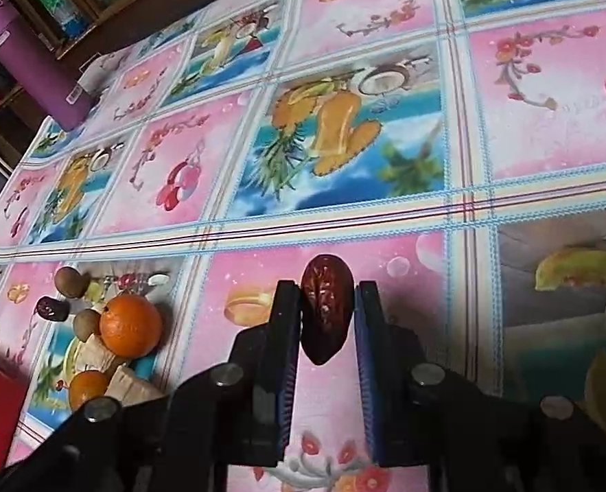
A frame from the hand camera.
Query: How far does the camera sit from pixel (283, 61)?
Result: approx. 317 millimetres
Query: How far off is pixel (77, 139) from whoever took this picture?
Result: approx. 464 millimetres
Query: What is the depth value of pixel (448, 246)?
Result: approx. 167 millimetres
